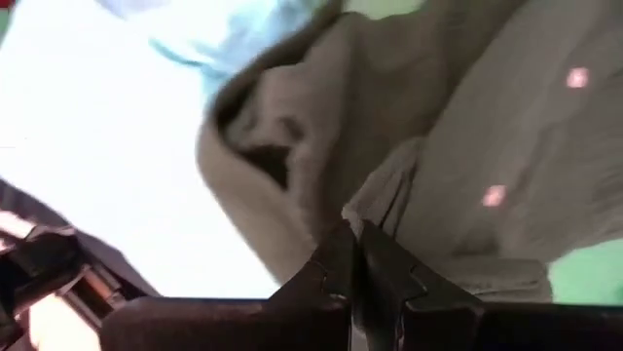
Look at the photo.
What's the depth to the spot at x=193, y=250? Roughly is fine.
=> Roughly 22 cm
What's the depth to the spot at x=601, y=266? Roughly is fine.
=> Roughly 24 cm
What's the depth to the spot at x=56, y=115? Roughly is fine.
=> Roughly 19 cm
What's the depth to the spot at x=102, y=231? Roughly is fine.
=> Roughly 23 cm
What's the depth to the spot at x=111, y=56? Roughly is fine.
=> Roughly 17 cm
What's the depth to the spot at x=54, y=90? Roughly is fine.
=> Roughly 19 cm
